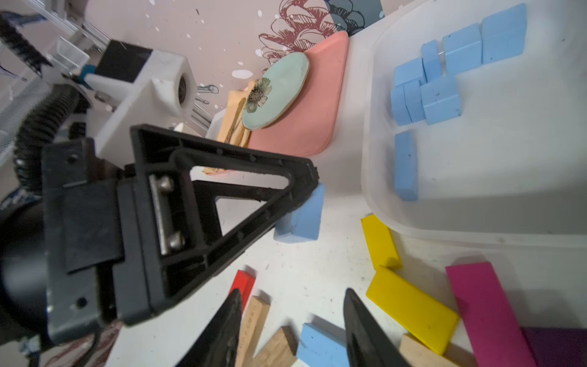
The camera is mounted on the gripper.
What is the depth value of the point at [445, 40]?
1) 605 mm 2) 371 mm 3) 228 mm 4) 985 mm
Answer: 3
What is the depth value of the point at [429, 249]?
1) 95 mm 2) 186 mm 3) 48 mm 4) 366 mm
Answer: 2
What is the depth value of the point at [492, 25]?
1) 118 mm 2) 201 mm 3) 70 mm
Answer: 2
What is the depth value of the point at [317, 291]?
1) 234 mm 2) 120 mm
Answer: 1
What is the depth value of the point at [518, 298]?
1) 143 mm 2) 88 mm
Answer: 1
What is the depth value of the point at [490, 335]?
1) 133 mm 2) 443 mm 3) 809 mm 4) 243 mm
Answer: 1
